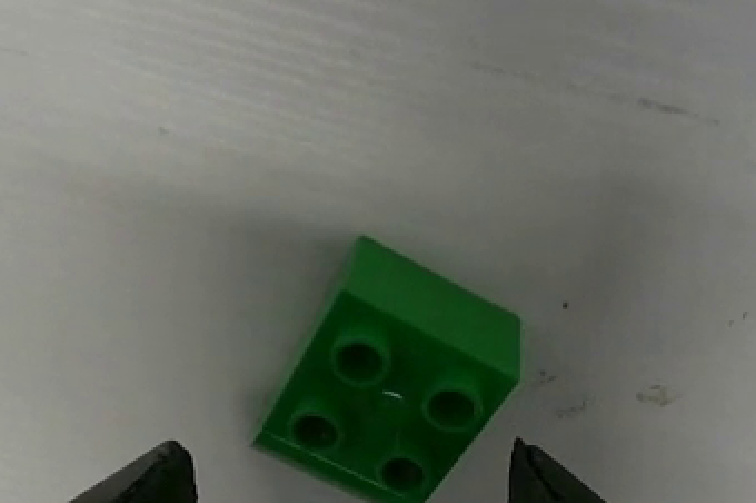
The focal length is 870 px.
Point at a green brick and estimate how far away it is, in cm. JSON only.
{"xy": [410, 361], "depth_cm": 13.9}
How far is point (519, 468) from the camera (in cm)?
14.2
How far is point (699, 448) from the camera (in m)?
0.16
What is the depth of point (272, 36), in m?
0.13
